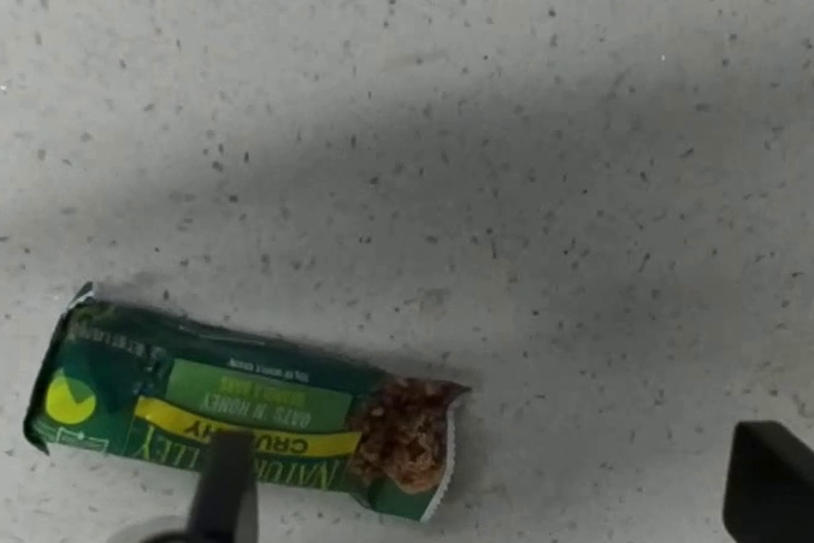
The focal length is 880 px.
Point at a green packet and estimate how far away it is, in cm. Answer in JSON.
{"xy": [154, 378], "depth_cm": 23.7}
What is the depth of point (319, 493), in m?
0.29
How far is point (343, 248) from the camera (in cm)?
25.9
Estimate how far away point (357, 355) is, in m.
0.27
